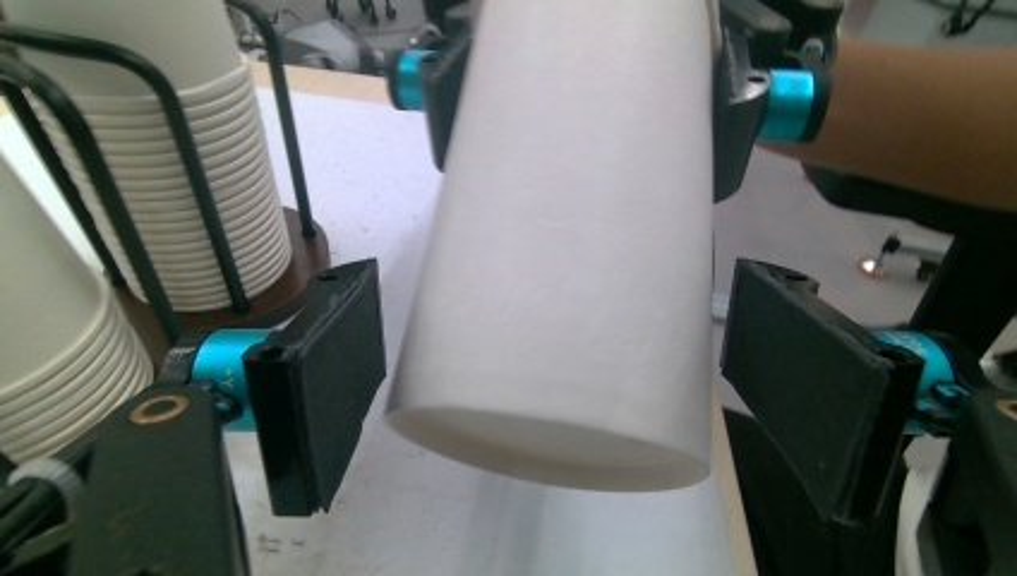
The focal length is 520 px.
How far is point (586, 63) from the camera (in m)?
0.11
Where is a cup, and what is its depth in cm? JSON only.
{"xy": [564, 241], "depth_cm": 9.5}
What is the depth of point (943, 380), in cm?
7.4
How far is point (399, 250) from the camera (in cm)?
31.0
